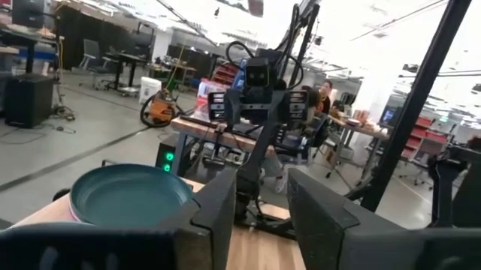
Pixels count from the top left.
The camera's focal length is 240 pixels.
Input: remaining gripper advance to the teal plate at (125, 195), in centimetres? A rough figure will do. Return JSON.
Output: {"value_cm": 29}
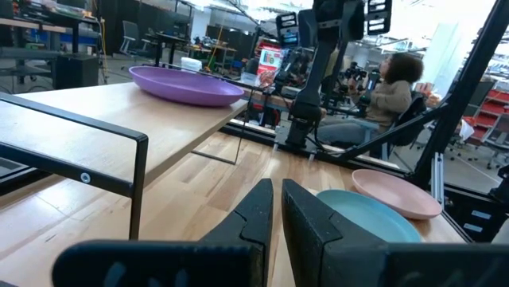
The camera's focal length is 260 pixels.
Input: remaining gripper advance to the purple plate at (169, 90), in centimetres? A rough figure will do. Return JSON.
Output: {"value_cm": 29}
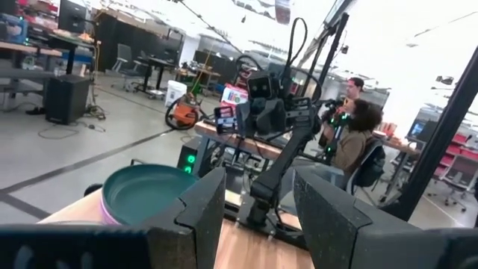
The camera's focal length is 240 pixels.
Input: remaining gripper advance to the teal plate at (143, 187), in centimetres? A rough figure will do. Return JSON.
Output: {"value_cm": 31}
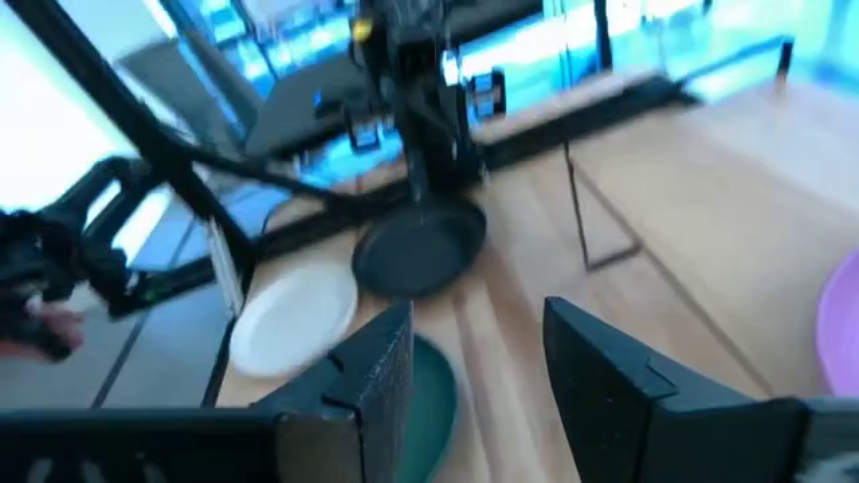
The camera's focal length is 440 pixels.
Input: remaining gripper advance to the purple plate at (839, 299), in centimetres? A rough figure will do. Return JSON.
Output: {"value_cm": 8}
